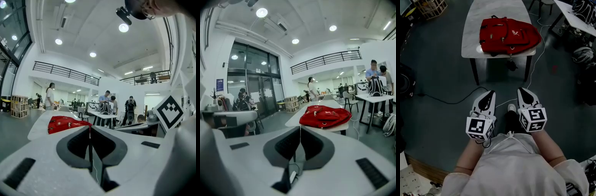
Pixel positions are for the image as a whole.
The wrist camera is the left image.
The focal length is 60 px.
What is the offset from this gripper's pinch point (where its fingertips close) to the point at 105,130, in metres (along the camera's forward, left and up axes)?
(-0.027, -0.020, 0.002)

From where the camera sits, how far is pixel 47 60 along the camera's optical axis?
3064mm

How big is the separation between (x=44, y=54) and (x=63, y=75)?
99.33 inches

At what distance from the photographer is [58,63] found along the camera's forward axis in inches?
142.83

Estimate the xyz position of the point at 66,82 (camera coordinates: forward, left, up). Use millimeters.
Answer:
(4121, 2551, 1301)

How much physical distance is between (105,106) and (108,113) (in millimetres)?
265

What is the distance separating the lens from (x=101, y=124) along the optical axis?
91.37 inches

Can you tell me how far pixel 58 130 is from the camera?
1.187 ft

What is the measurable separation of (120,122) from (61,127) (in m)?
3.403

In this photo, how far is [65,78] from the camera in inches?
159.64

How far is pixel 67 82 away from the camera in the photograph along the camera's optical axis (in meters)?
4.173

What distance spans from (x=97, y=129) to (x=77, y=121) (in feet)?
2.211

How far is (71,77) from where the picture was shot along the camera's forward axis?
4.370 m

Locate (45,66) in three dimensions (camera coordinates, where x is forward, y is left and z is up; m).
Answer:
(3.038, 3.987, 2.471)

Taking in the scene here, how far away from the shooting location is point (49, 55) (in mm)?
3126

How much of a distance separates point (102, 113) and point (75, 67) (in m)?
4.784

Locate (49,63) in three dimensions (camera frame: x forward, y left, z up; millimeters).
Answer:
(3178, 3766, 2801)

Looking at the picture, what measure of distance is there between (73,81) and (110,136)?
5.107 metres

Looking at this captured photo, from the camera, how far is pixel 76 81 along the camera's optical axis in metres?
4.623
